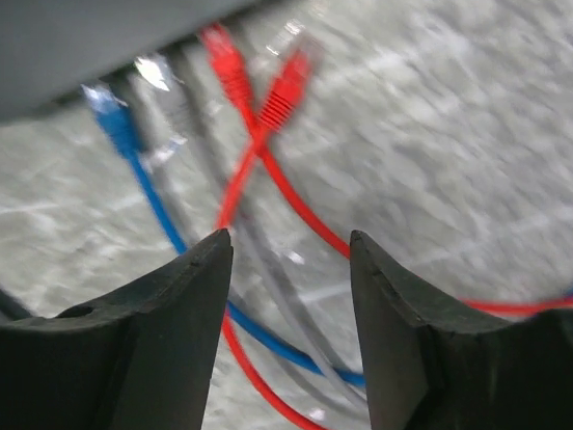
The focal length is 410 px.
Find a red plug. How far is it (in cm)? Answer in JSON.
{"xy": [288, 88], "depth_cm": 17.9}
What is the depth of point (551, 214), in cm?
21.2
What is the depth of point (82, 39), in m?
0.162
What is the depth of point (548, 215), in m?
0.212
